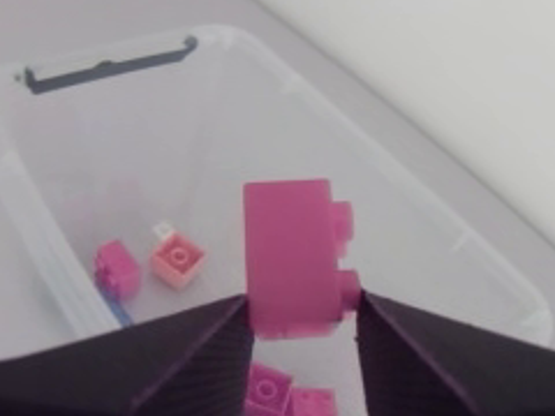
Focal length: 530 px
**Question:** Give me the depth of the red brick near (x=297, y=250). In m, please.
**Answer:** 0.110m

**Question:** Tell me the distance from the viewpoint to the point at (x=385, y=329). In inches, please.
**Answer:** 3.3in

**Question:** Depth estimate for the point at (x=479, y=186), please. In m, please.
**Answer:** 0.612m

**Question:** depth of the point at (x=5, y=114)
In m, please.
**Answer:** 0.263m

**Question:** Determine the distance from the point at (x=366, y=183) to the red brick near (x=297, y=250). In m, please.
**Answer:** 0.197m

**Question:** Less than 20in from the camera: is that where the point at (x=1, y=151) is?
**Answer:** yes

